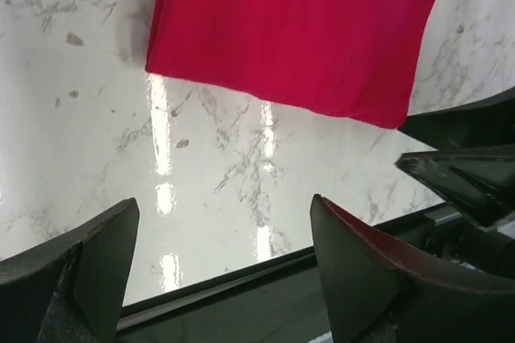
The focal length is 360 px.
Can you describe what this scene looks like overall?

A red cloth lies on a shiny white surface with grey marble-like veins and bright reflections. Dark gripper fingers reach in from the bottom of the view, and more dark, pointed parts come in from the right.

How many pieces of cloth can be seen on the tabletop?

There is one piece of cloth on the tabletop.

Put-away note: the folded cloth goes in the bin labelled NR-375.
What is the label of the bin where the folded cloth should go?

The folded cloth should go in the bin labelled NR-375.

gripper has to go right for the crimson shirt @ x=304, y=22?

Yep.

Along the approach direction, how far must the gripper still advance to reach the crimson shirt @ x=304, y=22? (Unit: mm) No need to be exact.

168

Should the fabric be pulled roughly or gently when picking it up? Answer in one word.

Gently

